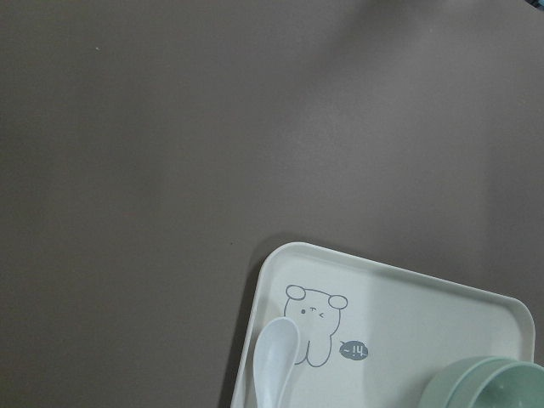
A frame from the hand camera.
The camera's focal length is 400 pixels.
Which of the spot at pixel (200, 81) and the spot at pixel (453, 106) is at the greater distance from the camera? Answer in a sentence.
As for the spot at pixel (200, 81) and the spot at pixel (453, 106), the farther away is the spot at pixel (453, 106).
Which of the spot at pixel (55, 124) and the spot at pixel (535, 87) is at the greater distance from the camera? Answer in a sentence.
As for the spot at pixel (55, 124) and the spot at pixel (535, 87), the farther away is the spot at pixel (535, 87).
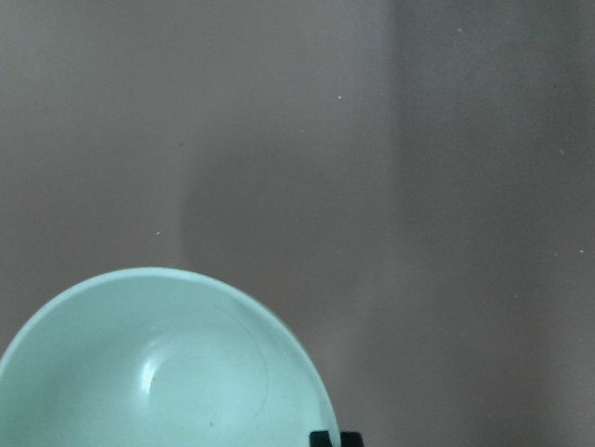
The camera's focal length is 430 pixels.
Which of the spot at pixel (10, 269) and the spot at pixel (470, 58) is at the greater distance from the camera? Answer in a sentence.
As for the spot at pixel (10, 269) and the spot at pixel (470, 58), the farther away is the spot at pixel (10, 269).
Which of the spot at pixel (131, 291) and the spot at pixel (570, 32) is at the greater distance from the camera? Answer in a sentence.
As for the spot at pixel (131, 291) and the spot at pixel (570, 32), the farther away is the spot at pixel (570, 32).
